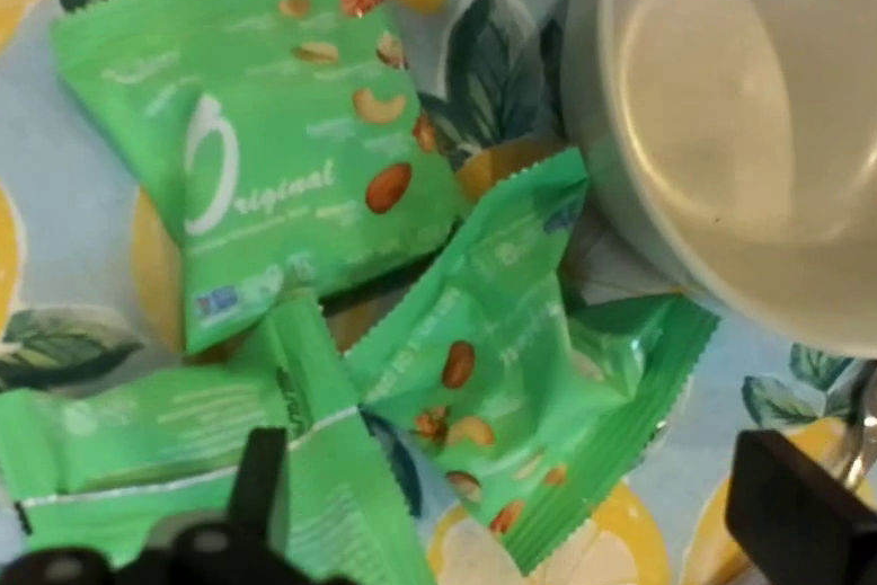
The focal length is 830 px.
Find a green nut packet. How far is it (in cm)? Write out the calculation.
Location: (529, 391)
Edge pixels: (443, 251), (637, 453)
Size in pixels = sqrt((637 - 443)**2 + (453 - 251)**2) = 280 px
Actual size ~ 7.4 cm
Depth = focal length * actual size / size in pixels = 830 * 7.4 / 280 = 21.9 cm
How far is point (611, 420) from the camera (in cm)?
21.8
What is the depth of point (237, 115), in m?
0.199
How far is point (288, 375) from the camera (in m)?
0.206
